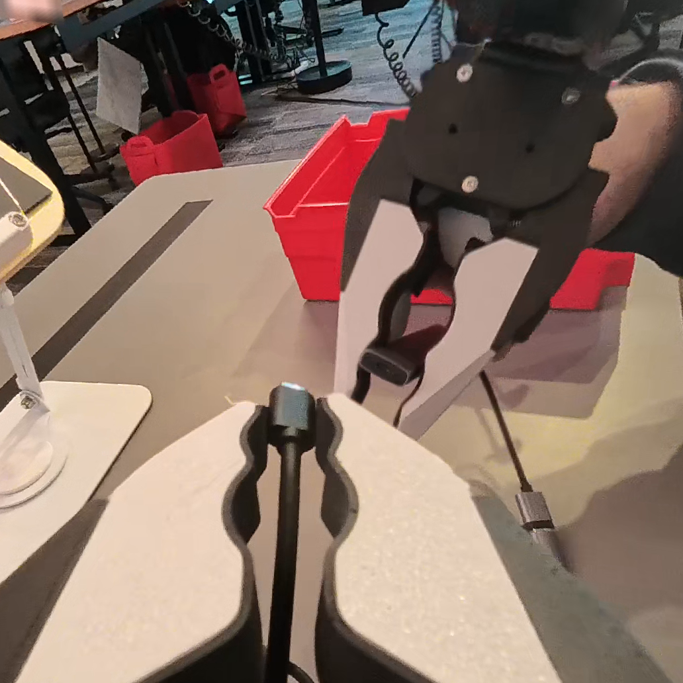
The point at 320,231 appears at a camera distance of 50 centimetres.
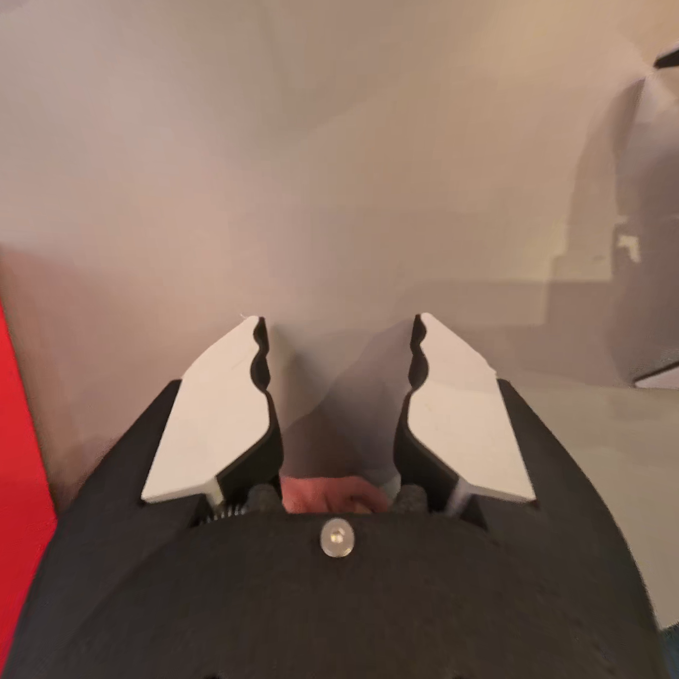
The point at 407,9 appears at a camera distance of 16 centimetres.
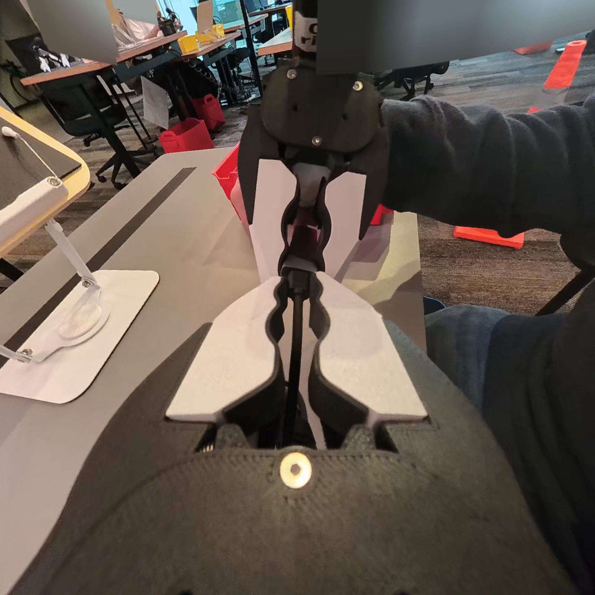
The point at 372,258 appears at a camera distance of 38 centimetres.
